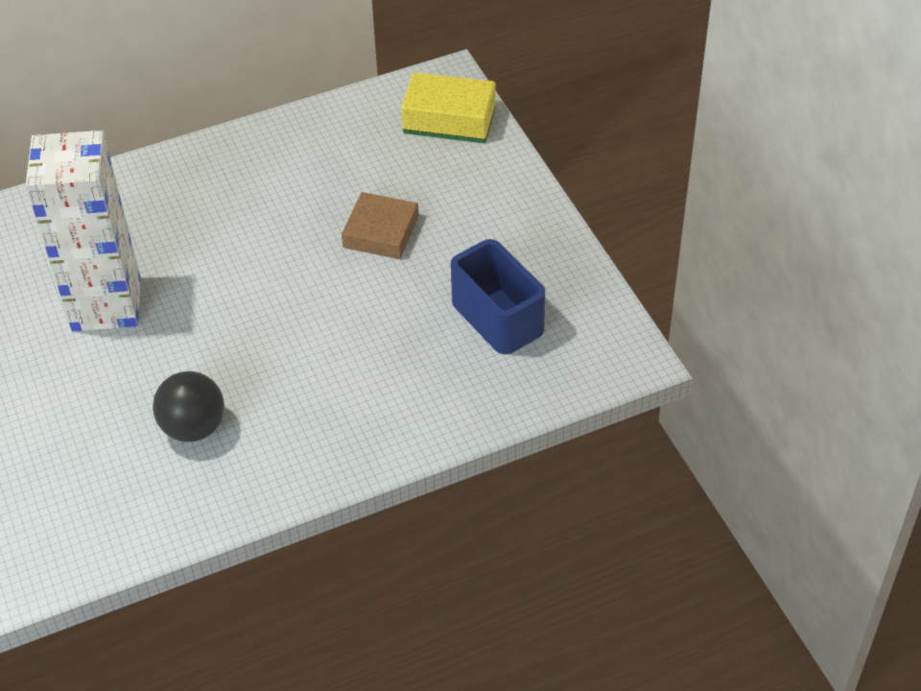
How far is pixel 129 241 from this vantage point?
161.7cm

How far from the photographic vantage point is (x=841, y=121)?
5.969 ft

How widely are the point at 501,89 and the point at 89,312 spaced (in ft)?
5.73

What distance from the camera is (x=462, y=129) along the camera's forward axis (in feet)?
5.83

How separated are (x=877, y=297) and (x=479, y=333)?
21.08 inches

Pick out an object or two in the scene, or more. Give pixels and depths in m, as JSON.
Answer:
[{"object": "ball", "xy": [188, 406], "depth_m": 1.485}, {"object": "box", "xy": [84, 229], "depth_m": 1.515}]

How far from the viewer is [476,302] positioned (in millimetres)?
1581

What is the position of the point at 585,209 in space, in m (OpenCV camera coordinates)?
(0.233, -0.252, 3.005)

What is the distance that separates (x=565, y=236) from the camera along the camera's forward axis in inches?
66.72

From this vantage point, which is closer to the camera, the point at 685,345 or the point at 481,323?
the point at 481,323

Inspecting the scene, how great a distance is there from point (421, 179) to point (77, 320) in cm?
39.9

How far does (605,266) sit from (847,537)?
0.70 m

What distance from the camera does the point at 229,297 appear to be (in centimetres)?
164.9

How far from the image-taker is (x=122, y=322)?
5.314ft

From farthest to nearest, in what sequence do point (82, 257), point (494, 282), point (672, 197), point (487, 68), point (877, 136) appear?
point (487, 68), point (672, 197), point (877, 136), point (494, 282), point (82, 257)

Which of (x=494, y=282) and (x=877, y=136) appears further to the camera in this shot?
(x=877, y=136)

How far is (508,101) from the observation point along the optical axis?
10.496ft

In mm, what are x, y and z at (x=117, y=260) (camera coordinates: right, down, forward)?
(-329, -81, 1550)
